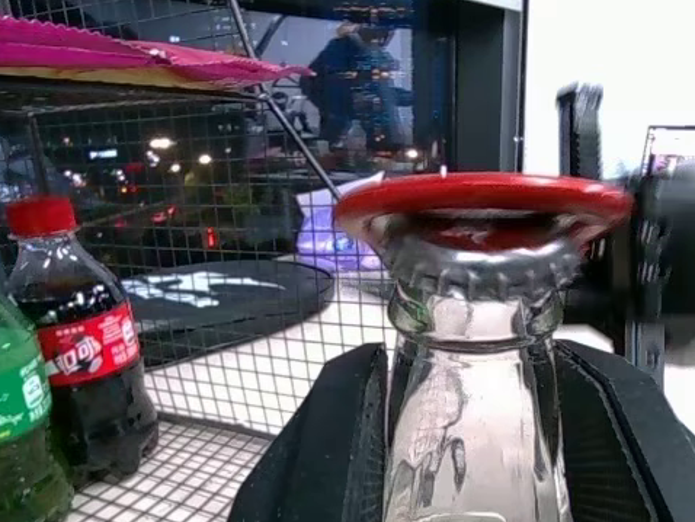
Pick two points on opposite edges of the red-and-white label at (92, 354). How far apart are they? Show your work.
True size ≈ 3.1 cm
Edges: (82, 322), (100, 377)
Size in the image = √((100 − 82)² + (377 − 322)²) = 58 px
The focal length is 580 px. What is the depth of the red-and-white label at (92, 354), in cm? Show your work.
Distance = focal length × true size ÷ size in the image = 580 × 3.1 ÷ 58 = 31.0 cm
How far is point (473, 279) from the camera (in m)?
0.073
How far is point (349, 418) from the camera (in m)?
0.075
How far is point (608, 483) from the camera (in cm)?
7.1
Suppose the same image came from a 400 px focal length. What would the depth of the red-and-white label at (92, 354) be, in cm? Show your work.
Distance = focal length × true size ÷ size in the image = 400 × 3.1 ÷ 58 = 21.4 cm
